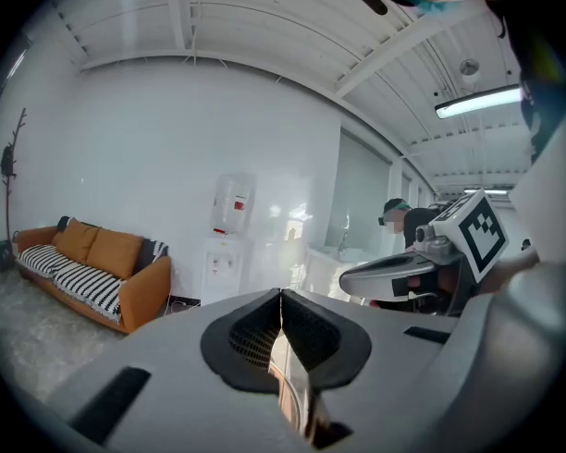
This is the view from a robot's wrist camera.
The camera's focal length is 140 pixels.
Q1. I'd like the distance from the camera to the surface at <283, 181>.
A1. 140.6 centimeters

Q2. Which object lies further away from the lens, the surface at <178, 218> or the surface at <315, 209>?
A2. the surface at <315, 209>

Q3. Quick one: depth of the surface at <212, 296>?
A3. 98.1 centimeters

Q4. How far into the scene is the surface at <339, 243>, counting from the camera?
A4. 188.4 centimeters

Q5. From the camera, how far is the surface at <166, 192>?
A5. 102.2 centimeters

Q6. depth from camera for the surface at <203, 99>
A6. 99.4 centimeters

